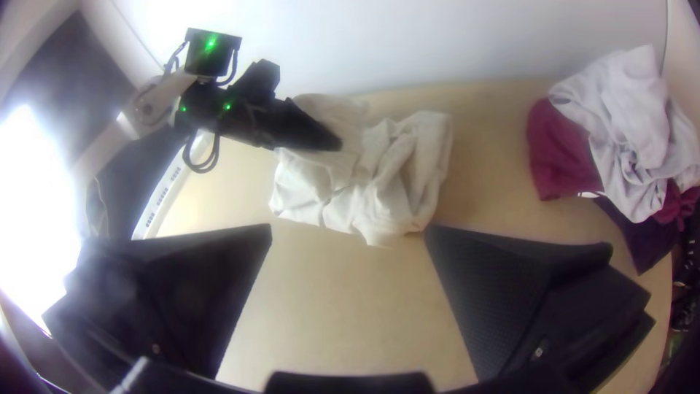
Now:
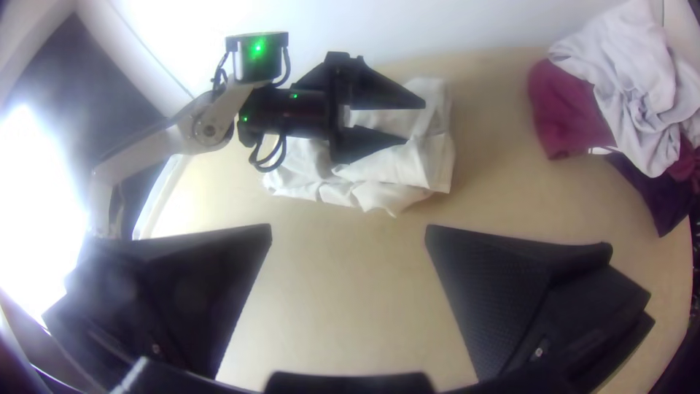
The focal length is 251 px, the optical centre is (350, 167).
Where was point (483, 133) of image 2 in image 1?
[480, 171]
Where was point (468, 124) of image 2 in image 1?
[466, 160]
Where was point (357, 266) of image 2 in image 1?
[357, 291]
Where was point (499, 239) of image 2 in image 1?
on the gripper
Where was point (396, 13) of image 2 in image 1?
[402, 38]
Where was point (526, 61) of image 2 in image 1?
[526, 97]
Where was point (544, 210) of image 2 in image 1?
hidden
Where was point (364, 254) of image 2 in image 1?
[363, 280]
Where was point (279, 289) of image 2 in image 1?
[282, 307]
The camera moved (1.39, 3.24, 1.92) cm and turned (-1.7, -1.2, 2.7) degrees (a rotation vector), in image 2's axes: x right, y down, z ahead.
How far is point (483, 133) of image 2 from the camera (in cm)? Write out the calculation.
In image 1: (480, 171)
Lens distortion: too large to triangulate
Estimated depth: about 30.2 cm
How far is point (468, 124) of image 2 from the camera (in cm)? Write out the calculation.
In image 1: (466, 160)
Lens distortion: too large to triangulate
Estimated depth: about 32.3 cm
